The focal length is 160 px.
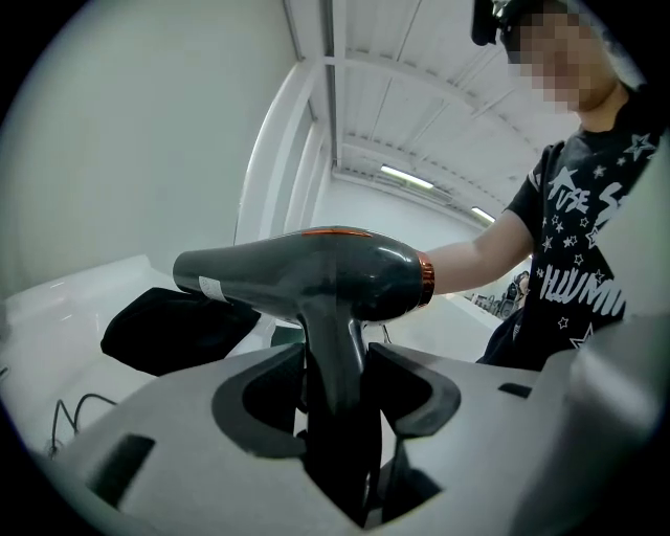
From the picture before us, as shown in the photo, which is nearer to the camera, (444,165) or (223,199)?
(223,199)

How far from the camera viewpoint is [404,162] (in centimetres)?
256.2

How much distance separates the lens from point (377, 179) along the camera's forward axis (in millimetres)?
3680

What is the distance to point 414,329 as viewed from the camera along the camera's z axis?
192.5cm

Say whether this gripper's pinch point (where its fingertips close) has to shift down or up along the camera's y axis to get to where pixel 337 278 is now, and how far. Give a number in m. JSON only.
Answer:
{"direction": "up", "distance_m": 0.046}

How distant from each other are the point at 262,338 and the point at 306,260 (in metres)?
0.248

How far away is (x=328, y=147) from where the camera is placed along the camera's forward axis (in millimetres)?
2560

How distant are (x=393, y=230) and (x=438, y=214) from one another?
1.412m

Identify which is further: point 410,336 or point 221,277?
point 410,336

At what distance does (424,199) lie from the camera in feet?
11.765

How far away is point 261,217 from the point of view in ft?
3.573

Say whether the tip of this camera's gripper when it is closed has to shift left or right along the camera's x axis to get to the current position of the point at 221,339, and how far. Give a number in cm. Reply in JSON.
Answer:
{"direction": "left", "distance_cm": 21.1}

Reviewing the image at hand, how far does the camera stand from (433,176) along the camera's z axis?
8.651ft

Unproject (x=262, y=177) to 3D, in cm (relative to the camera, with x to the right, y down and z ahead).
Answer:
(-52.7, -66.1, 101.9)

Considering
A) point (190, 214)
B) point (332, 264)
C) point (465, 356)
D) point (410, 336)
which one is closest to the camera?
point (332, 264)

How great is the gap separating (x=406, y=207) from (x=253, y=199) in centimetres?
391.4

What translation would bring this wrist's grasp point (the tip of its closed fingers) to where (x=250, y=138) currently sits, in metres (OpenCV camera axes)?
(-0.574, -0.930, 0.720)

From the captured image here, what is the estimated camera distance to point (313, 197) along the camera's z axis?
9.040 feet

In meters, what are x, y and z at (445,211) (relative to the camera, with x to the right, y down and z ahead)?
(3.027, -1.496, 3.657)

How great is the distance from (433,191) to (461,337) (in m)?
3.403

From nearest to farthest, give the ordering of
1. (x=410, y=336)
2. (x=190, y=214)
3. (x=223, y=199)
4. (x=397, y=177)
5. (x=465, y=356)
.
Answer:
(x=190, y=214)
(x=223, y=199)
(x=465, y=356)
(x=410, y=336)
(x=397, y=177)

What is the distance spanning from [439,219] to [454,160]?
6.460 feet

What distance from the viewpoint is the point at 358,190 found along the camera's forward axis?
12.658 feet

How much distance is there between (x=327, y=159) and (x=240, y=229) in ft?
8.154

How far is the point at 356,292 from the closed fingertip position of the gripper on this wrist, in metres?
0.039

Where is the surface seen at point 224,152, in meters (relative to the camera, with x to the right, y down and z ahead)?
(-0.615, -0.648, 0.670)

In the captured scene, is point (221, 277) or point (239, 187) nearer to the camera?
point (221, 277)
